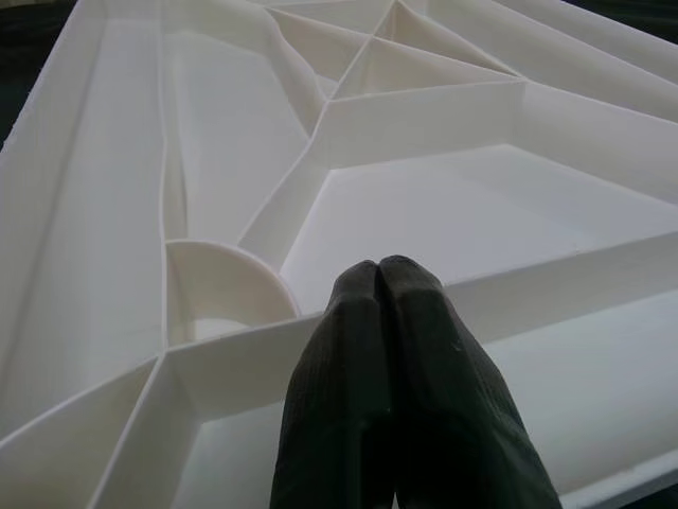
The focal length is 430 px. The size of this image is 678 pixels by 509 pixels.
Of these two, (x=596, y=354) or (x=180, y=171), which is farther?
(x=180, y=171)

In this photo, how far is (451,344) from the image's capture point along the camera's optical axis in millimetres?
63

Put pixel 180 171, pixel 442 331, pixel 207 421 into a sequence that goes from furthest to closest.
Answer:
pixel 180 171 → pixel 207 421 → pixel 442 331

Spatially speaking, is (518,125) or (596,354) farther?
(518,125)

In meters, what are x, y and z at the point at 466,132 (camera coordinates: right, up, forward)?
(0.059, 0.059, 0.206)

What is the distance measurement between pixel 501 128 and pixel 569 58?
0.07 metres

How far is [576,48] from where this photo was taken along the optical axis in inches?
9.45

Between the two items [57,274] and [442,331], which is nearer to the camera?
[442,331]

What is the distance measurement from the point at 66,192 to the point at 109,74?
0.379ft

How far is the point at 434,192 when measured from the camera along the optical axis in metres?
0.18

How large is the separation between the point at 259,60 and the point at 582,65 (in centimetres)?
18.7

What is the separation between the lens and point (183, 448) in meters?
0.10

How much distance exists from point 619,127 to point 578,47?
3.12 inches

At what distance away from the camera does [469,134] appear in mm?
207

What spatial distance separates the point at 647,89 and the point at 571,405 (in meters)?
0.18

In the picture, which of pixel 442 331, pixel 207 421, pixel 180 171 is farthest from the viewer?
pixel 180 171

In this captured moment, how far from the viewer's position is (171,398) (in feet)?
0.32

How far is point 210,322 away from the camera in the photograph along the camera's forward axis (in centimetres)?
12.5

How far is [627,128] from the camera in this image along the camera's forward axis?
0.615ft

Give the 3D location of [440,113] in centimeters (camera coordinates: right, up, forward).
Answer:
(4.4, 6.5, 19.8)

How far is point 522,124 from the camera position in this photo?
0.21 metres

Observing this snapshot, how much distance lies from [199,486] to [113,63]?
0.825 feet

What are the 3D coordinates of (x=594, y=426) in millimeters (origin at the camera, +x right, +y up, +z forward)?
(61, -42, 105)
